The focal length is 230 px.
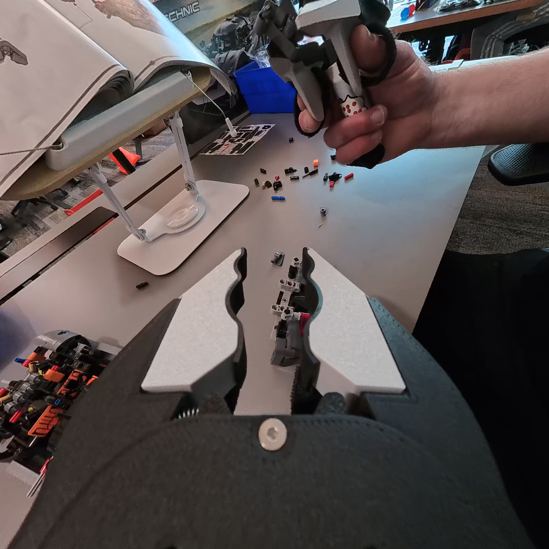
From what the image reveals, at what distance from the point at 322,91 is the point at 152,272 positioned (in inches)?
12.24

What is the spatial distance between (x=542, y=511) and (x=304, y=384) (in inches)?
7.26

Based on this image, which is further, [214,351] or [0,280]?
[0,280]

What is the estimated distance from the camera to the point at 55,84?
0.215 meters

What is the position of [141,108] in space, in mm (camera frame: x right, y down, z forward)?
(-155, -194, 269)

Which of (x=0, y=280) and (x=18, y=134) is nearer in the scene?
(x=18, y=134)

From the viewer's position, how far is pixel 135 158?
2978 mm

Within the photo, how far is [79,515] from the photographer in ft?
0.128

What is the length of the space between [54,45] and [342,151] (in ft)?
0.968

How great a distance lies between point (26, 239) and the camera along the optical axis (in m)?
2.519

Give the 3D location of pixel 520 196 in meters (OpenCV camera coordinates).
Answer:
(1.263, -0.400, 1.182)

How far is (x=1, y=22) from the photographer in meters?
0.205

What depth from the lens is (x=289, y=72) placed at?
18.6 centimetres

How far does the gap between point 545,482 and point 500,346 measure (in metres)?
0.105

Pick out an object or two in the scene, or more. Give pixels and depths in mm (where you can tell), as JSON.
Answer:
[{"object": "black pin", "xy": [142, 285], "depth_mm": 331}, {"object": "grey table", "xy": [371, 237], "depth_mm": 281}, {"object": "sticker sheet", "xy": [238, 139]}, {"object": "white stand", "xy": [184, 226], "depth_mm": 393}, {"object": "blue bin", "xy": [261, 86], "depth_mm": 597}, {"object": "open instruction book", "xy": [74, 59], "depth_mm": 221}]

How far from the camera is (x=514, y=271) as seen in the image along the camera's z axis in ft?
0.960

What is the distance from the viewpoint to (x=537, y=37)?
4.322 ft

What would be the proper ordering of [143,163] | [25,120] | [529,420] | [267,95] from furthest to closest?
[143,163]
[267,95]
[25,120]
[529,420]
